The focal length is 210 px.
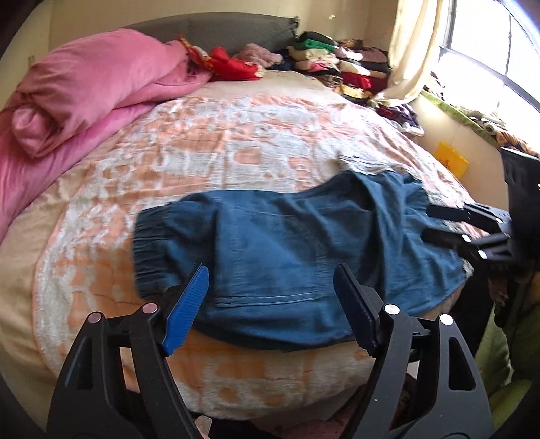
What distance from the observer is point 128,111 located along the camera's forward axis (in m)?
0.45

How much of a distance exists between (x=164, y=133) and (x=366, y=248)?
1.393 ft

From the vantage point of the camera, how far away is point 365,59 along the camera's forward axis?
53.87 inches

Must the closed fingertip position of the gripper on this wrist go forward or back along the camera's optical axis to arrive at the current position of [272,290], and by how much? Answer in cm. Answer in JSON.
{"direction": "forward", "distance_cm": 3.9}

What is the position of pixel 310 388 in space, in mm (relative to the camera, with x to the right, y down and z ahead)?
(42, 175, 154)

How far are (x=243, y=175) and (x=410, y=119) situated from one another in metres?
1.69

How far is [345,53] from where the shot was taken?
1.36 metres

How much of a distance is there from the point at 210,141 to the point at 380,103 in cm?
167.7

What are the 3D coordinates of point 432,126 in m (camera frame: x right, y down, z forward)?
(1.437, -0.782, 1.290)

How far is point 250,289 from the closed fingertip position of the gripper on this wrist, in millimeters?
40

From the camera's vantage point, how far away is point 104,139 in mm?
390

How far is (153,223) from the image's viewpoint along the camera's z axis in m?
0.16

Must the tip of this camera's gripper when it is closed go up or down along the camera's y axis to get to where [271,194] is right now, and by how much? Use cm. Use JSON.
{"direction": "up", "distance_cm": 6.1}

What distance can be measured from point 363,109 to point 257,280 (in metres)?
0.88

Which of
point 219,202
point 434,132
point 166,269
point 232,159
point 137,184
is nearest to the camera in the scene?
point 166,269

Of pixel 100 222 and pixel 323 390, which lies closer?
pixel 323 390

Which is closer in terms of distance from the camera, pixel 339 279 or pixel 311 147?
pixel 339 279

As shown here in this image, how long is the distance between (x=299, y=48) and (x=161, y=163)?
1.91 meters

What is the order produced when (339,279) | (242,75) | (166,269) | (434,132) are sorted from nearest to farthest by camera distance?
1. (339,279)
2. (166,269)
3. (242,75)
4. (434,132)

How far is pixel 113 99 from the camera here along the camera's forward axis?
295 mm

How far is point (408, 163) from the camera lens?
1.406 ft

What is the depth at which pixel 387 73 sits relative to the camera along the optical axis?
4.598 feet

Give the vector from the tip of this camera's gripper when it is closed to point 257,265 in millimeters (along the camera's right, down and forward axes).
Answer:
(-10, 9, 50)

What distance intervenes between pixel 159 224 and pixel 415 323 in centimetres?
18.5

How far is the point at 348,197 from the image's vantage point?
0.27 meters

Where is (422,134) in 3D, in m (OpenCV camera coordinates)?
(1.225, -0.647, 1.240)

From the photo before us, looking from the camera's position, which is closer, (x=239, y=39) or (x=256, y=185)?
(x=256, y=185)
